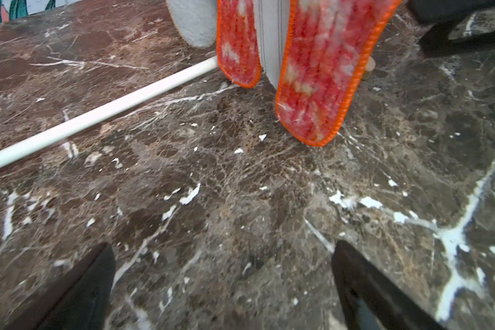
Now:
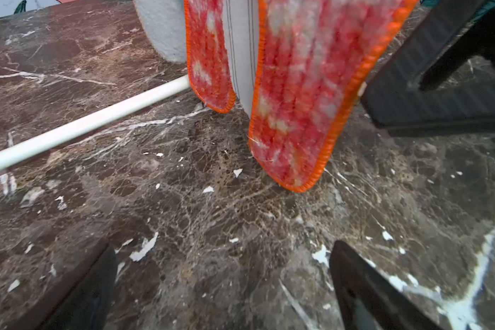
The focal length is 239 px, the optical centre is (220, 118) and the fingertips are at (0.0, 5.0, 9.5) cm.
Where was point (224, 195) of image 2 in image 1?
[252, 155]
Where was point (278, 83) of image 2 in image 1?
[305, 51]
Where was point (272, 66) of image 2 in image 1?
[301, 37]
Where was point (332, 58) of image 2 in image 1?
[350, 26]
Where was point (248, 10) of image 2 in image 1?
out of view
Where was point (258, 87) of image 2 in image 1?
[286, 58]
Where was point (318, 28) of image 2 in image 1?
[340, 3]
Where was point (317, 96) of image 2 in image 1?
[338, 58]
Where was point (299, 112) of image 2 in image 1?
[323, 74]
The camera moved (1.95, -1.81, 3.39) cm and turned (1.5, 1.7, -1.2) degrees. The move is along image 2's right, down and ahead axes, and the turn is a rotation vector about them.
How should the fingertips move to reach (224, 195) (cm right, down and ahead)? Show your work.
Same point in image 1: (252, 155)
Lens distortion: small
Corrected for the turn = (252, 155) rotated by (-1.5, -1.7, 1.2) degrees = (244, 162)
Disparity in y = 162 - 195 = -33 px
Pixels from centre = 162 - 118 = 44 px
Depth = (focal length · move down - pixels from centre · move ahead) / disparity = (239 · (-1.81) - 44 · 3.39) / (-33) = (-432.59 - 149.16) / (-33) = -581.75 / (-33) = 17.6 cm
Right of the camera ≈ 0.3 cm
Down from the camera ≈ 5.3 cm
Offset = (right, down, depth) - fingertips = (0.3, 5.3, 17.6) - (0.0, 5.0, 9.5) = (0.3, 0.3, 8.1) cm
Would closing now pinch that exact spot? no
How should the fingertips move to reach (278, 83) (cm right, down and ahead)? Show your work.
Same point in image 1: (305, 51)
Lens distortion: small, but non-square pixels can throw off triangulation
Depth by eye ≈ 12.5 cm
Right of the camera = (x - centre x) · depth / focal length = (278 - 220) · 12.5 / 239 = 3.0 cm
Down from the camera = (y - centre y) · depth / focal length = (83 - 118) · 12.5 / 239 = -1.8 cm
Offset = (right, down, depth) - fingertips = (3.0, -1.8, 12.5) - (0.0, 5.0, 9.5) = (3.0, -6.8, 3.0) cm
Would closing now pinch that exact spot? no
